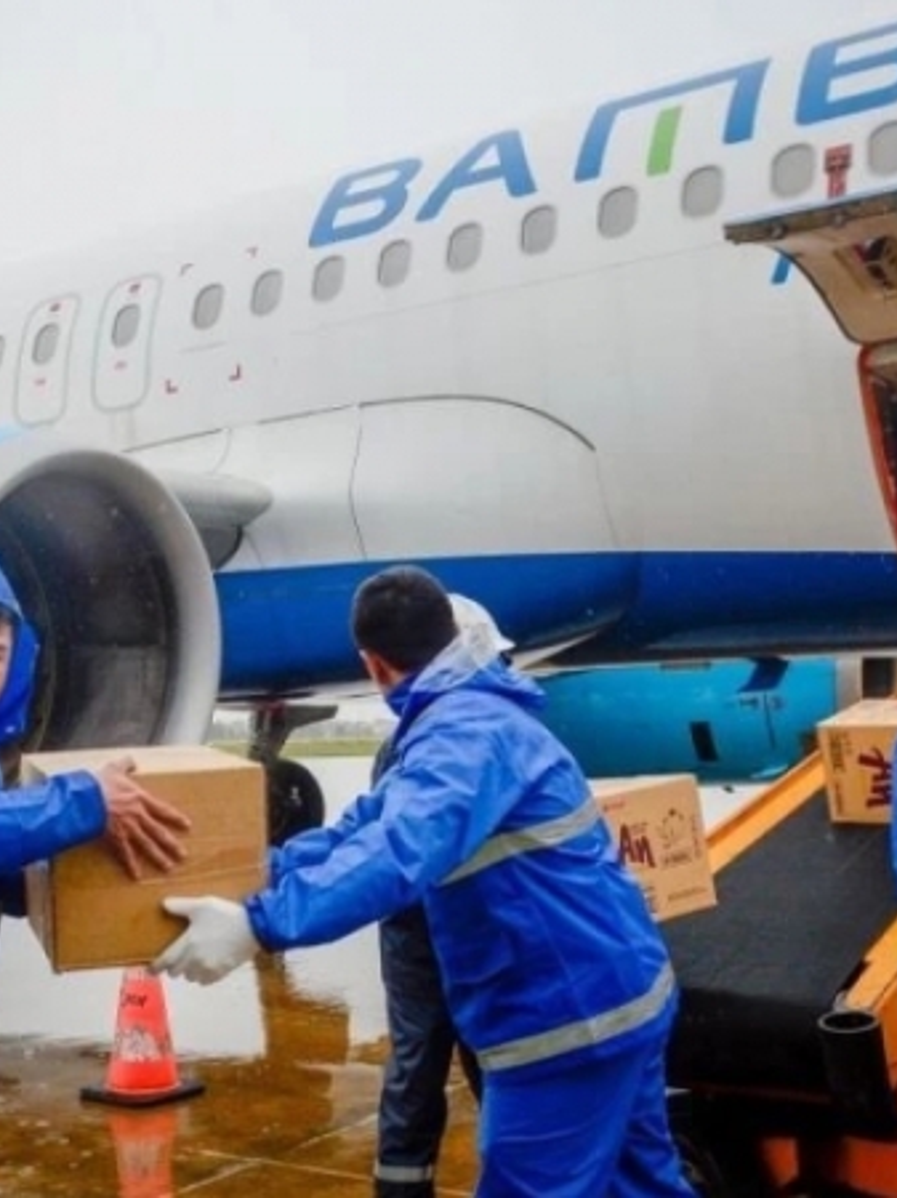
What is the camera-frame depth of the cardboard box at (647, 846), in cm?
386.3
